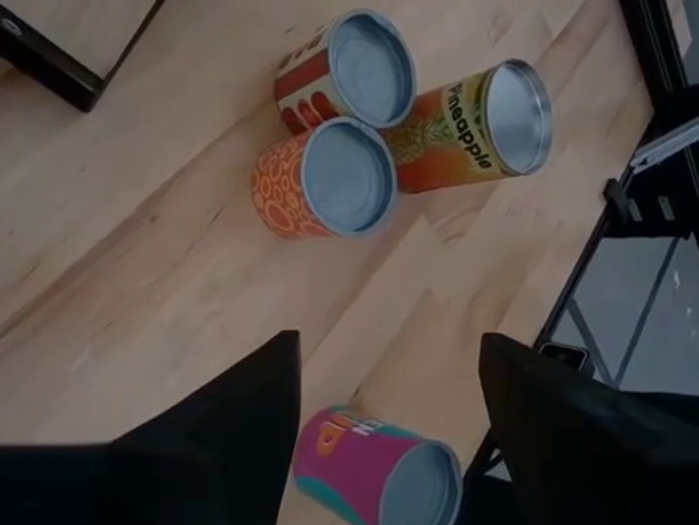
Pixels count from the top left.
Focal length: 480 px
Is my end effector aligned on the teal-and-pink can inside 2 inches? no
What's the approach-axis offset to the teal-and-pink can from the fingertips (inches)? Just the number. 4.1
